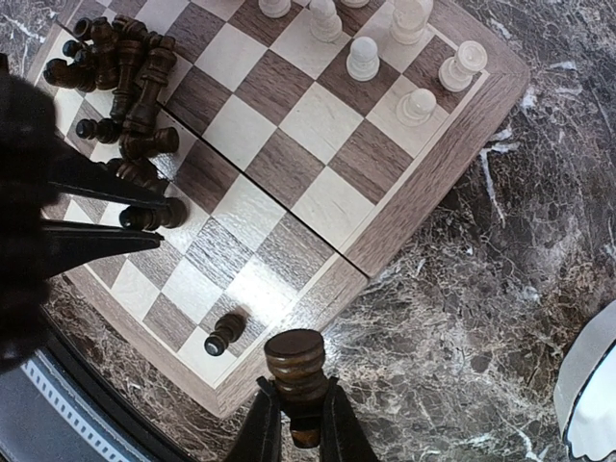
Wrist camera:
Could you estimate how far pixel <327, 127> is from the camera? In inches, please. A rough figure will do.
approximately 6 inches
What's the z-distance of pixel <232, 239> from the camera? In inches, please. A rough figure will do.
approximately 7 inches
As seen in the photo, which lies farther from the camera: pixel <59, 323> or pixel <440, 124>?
pixel <59, 323>
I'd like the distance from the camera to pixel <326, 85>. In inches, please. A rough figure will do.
approximately 6 inches
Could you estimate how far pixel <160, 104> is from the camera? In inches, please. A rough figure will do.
approximately 6 inches
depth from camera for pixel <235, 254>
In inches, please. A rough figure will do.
approximately 7 inches
